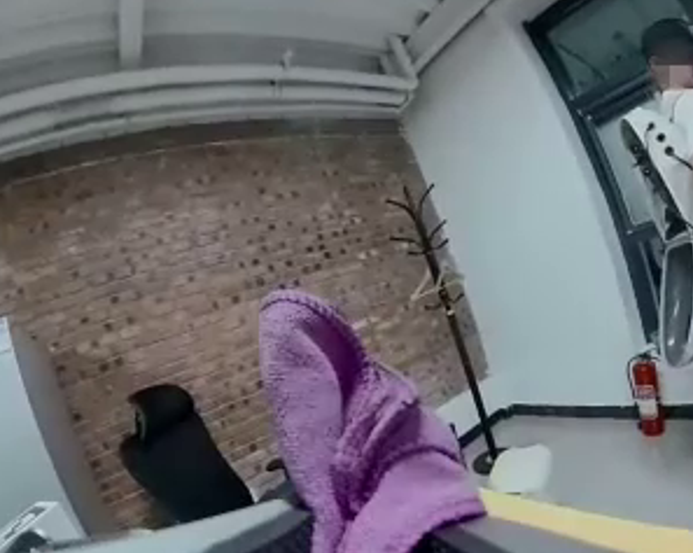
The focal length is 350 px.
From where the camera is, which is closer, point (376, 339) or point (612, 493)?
point (612, 493)

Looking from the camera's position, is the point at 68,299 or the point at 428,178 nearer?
the point at 68,299

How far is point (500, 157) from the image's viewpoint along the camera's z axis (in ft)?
7.195

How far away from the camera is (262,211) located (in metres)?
2.090

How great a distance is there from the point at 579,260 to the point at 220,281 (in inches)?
81.76

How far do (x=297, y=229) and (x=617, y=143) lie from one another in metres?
2.038

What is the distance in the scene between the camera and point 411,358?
2.291 m

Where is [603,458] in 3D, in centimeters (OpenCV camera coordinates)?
(140.5, 94.3, 145.7)

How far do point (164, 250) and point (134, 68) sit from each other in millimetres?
983

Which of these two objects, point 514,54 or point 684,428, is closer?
point 684,428

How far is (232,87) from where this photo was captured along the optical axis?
6.209 feet

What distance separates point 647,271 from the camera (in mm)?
1796

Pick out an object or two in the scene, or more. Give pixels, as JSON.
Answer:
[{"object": "purple cloth", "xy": [348, 519]}]

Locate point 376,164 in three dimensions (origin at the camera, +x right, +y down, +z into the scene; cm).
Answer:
(22.0, -83.9, 260.3)

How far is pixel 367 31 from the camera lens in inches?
89.24

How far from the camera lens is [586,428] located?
1809mm

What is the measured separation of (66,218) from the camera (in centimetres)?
157.5

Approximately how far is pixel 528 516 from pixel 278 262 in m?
1.806
